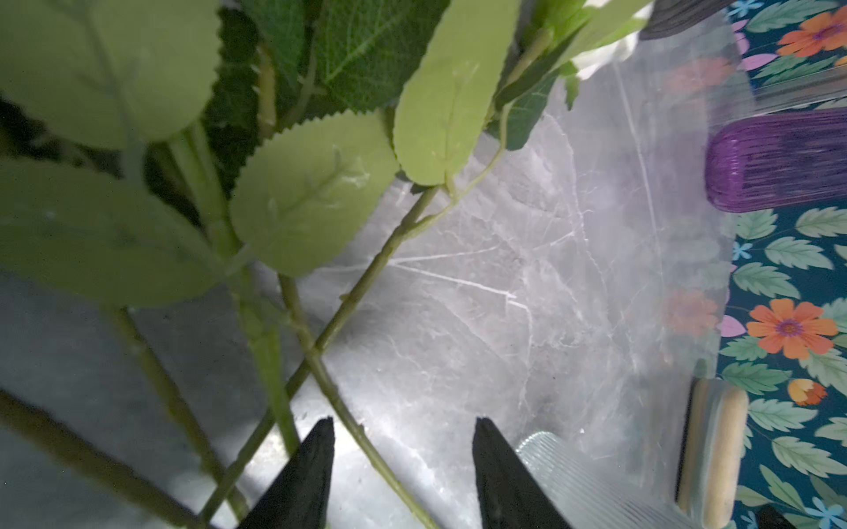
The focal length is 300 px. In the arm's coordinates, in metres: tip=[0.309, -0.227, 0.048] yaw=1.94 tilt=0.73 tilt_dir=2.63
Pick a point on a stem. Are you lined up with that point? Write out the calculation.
Stem: at (72, 443)
Where the gripper would land if lowered vertically: (356, 398)
Gap right in the picture ≈ -0.080 m
Gap up in the picture ≈ 0.009 m, after correcting for the viewing angle (in raw pixels, the point is below the landing spot)
Picture right, in the arm's axes = (cos(yaw), sin(yaw)) = (cos(1.94), sin(1.94)) = (-0.361, 0.933)
Picture up, in the arm's axes = (-sin(yaw), cos(yaw)) = (-0.933, -0.361)
Move = gap right × picture right + gap up × picture up = -0.080 × (-0.361, 0.933) + 0.009 × (-0.933, -0.361) = (0.020, -0.078) m
New position = tip + move = (0.309, -0.227) + (0.020, -0.078) = (0.329, -0.305) m
Distance to move = √(0.020² + (-0.078)²) = 0.081 m
Lined up (within 0.02 m)? 0.081 ≥ 0.02, so no
